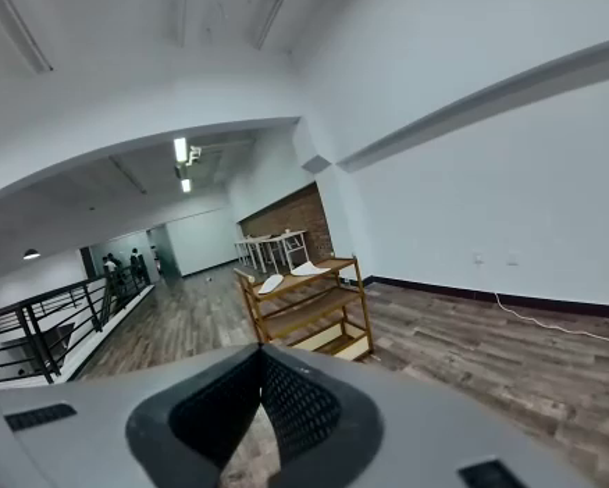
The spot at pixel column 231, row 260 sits 20.0 ft from the camera.
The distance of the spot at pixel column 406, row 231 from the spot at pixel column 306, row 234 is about 6.2 ft.
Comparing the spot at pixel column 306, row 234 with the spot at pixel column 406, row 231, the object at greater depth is the spot at pixel column 306, row 234.
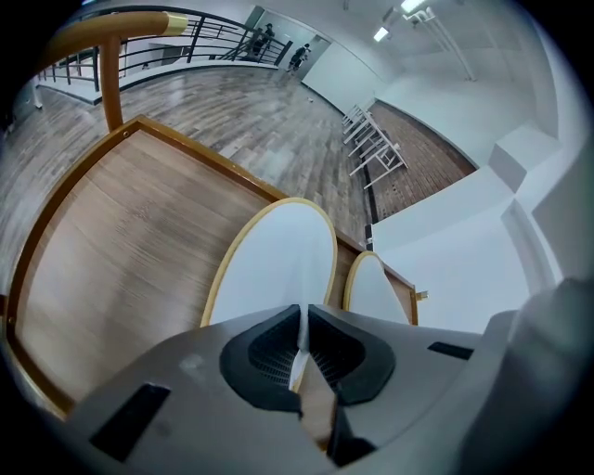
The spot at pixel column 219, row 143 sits 3.1 ft from the camera.
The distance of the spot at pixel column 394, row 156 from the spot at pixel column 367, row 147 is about 4.7 ft.
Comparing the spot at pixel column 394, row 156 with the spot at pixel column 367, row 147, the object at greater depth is the spot at pixel column 367, row 147.
